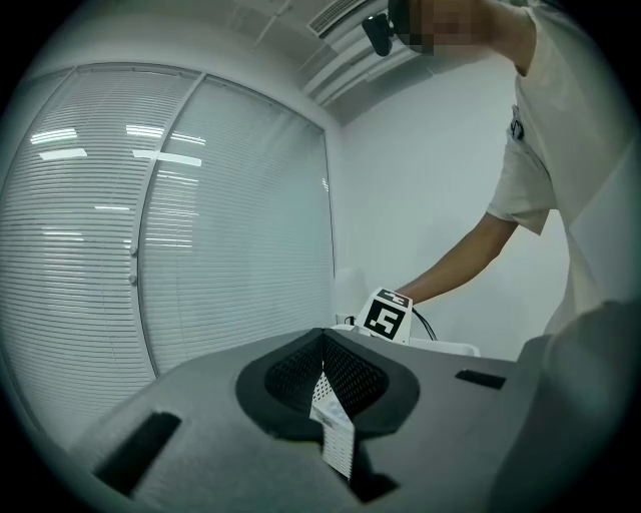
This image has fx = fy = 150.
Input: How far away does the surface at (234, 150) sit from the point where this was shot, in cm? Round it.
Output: 67 cm
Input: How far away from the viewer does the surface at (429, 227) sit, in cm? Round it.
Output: 88 cm
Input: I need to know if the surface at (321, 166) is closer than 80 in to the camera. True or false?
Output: True
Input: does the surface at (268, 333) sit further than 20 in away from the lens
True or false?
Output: True
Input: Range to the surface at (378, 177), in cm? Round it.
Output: 113 cm
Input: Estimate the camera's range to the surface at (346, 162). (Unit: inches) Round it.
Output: 53 in
